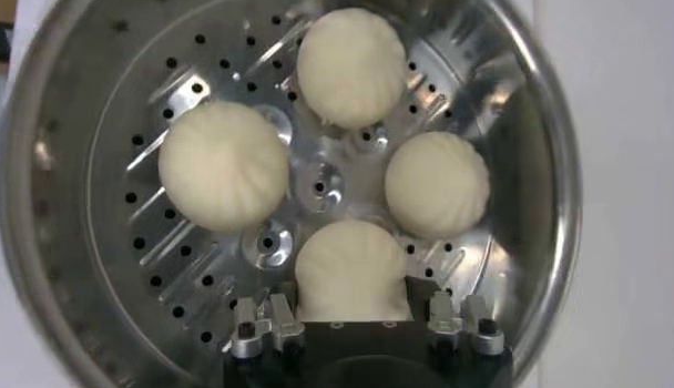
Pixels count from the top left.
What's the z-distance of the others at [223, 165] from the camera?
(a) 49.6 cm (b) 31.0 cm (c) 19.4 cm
c
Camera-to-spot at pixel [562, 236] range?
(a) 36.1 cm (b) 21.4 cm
b
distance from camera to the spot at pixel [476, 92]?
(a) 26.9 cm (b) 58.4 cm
a
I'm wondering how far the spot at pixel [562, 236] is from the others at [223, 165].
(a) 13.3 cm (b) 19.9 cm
b
